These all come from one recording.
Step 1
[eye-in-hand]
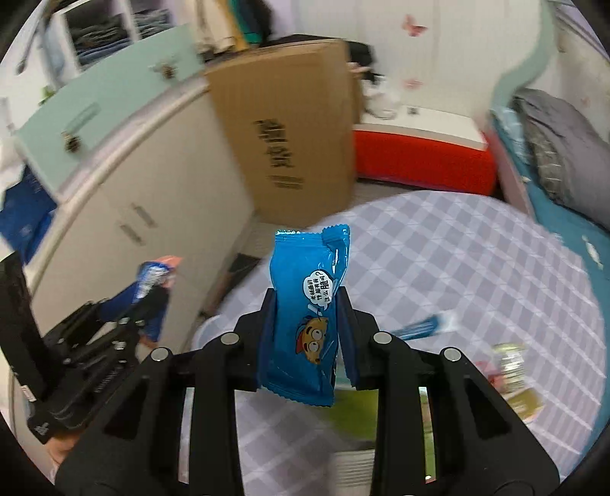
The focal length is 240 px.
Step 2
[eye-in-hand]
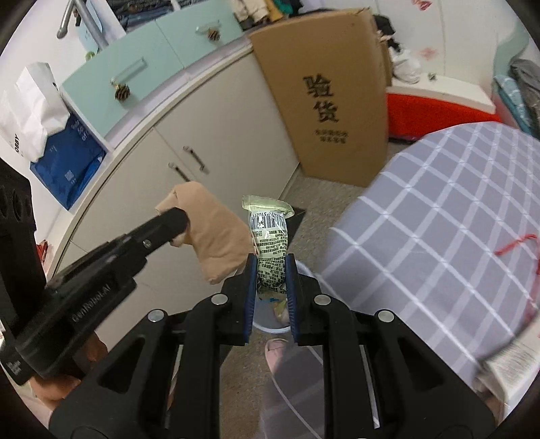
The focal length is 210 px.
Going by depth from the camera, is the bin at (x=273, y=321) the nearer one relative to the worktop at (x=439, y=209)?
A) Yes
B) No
B) No

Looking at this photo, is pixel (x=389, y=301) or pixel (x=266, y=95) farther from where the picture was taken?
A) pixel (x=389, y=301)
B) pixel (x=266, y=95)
B) pixel (x=266, y=95)

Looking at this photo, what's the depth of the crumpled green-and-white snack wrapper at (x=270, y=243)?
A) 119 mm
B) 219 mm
A) 119 mm

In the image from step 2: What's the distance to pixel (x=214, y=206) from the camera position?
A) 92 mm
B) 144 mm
B) 144 mm

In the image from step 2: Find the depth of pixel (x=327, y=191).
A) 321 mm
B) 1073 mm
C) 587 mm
B) 1073 mm

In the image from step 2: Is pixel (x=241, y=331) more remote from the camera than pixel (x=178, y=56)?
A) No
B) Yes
A) No

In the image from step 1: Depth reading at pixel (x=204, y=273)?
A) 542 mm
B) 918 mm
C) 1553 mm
B) 918 mm

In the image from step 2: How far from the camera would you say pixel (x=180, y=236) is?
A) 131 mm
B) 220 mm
A) 131 mm

